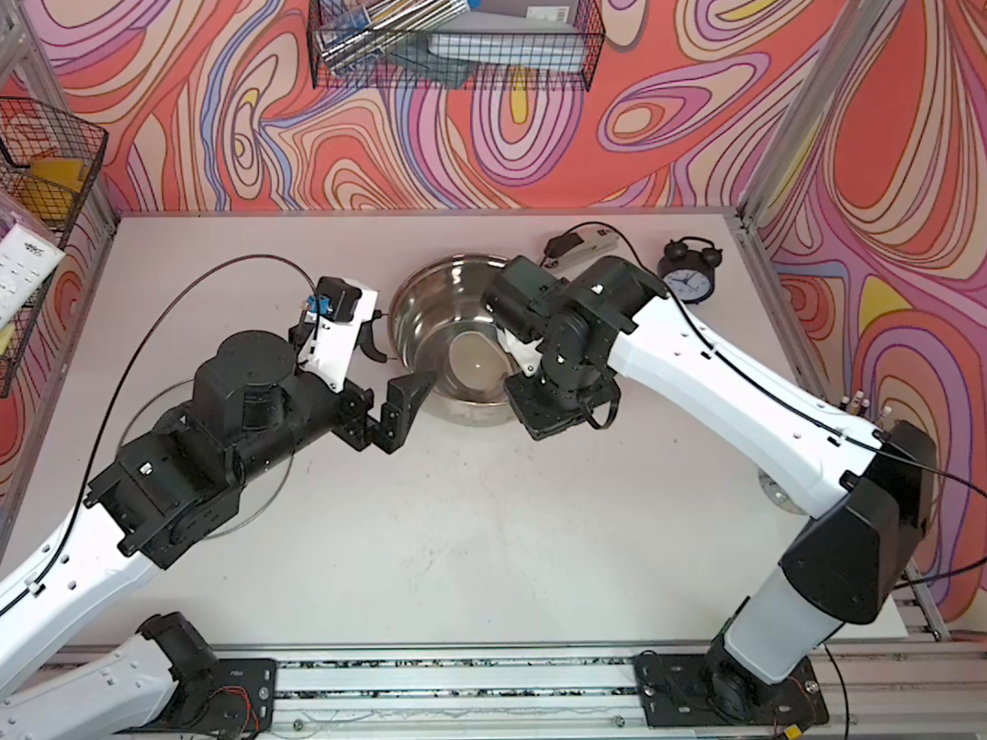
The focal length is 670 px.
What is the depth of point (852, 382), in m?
1.007
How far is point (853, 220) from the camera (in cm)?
99.3
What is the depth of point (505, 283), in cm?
62.7
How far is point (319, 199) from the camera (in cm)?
124.4
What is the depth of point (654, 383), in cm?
52.4
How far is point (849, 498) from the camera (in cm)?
42.9
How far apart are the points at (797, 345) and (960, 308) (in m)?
0.302
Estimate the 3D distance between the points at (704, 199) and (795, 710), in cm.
82.6
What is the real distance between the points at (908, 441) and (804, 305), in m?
0.751
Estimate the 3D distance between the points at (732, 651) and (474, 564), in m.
0.303
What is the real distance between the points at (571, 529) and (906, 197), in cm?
62.1
